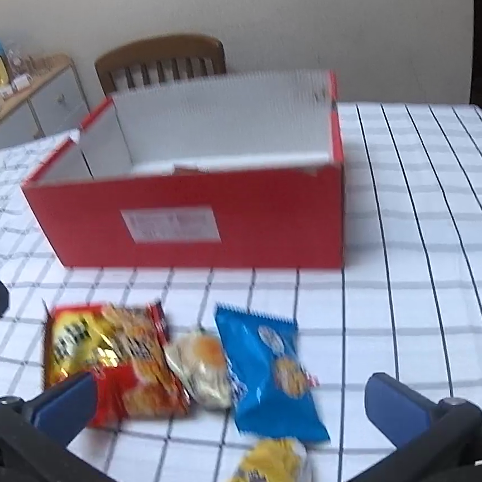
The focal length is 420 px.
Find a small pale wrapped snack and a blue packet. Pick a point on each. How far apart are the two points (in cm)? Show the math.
Small pale wrapped snack: at (201, 365), depth ≈ 26.8 cm
Blue packet: at (271, 379), depth ≈ 23.7 cm
Offset in the image plane ≈ 4.3 cm
Depth offset = 26.8 - 23.7 = 3.1 cm
Distance = sqrt(offset in the image plane^2 + depth offset^2) = sqrt(4.3^2 + 3.1^2) = 5.3 cm
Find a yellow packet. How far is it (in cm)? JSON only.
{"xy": [271, 466], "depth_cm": 20.7}
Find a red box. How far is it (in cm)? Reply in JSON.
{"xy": [187, 228], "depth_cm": 34.3}
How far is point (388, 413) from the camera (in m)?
0.11
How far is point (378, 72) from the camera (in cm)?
113.6
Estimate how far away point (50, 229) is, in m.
0.38
